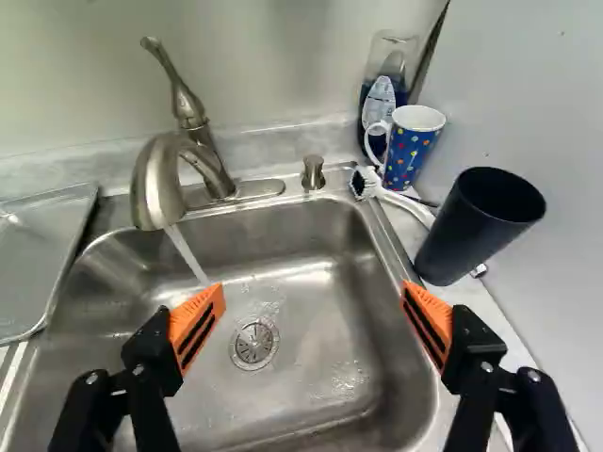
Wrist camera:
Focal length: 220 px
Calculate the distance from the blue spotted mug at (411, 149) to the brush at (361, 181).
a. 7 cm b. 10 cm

b

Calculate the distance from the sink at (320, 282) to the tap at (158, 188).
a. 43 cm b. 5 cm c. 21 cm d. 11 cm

a

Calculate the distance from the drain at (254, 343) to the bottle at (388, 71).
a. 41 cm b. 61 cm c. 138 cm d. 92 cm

b

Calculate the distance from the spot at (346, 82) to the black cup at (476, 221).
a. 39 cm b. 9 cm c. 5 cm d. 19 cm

a

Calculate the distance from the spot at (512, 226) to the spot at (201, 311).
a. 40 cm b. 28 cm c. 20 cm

b

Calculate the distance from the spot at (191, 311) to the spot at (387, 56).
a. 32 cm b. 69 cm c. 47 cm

c

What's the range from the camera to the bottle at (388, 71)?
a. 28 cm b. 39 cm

b

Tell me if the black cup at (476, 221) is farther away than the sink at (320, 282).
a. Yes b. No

b

